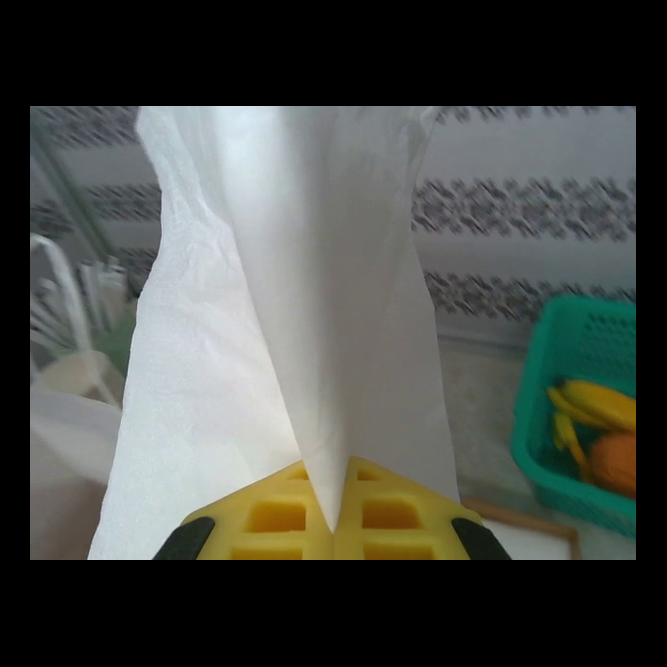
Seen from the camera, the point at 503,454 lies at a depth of 43.0 cm.
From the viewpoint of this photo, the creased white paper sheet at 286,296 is 7.4 cm away.
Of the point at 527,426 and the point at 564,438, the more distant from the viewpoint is the point at 564,438.
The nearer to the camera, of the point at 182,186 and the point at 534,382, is the point at 182,186.
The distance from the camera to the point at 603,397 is 37.2 cm.
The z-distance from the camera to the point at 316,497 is 6.9 cm.
